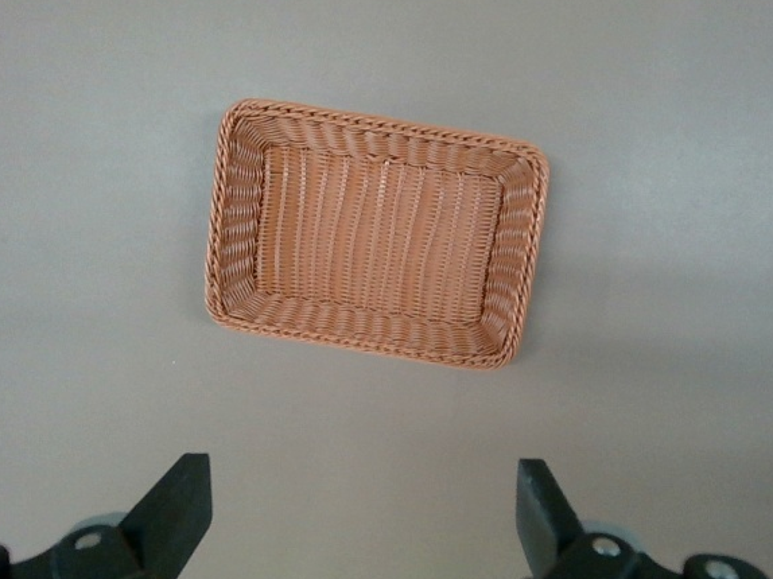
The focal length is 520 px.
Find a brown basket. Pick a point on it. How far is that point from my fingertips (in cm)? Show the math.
Where the fingertips would meet: at (364, 487), depth ~ 16.4 cm
Brown basket: at (368, 233), depth ~ 60.6 cm
Ahead = object depth - fingertip depth = 60.6 - 16.4 = 44.2 cm
Right of the fingertips ~ -2.3 cm
Down from the fingertips ~ -12.7 cm
Total distance = sqrt(ahead**2 + right**2 + down**2) = sqrt(44.2**2 + (-2.3)**2 + (-12.7)**2) = 46.0 cm
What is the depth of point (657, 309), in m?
0.613
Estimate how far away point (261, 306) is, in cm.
60.0
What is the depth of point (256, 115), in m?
0.537
